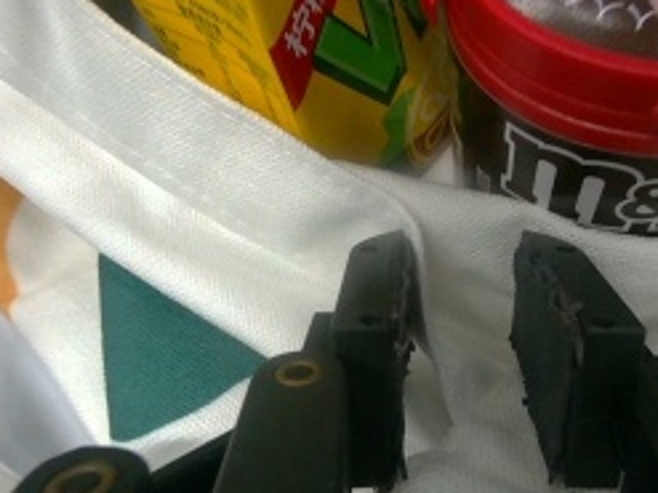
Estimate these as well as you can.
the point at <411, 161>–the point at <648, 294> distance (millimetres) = 65
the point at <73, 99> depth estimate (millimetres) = 111
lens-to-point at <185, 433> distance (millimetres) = 101
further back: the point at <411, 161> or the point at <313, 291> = point at <411, 161>
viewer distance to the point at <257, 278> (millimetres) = 105
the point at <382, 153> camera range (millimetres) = 127
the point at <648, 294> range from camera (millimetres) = 87
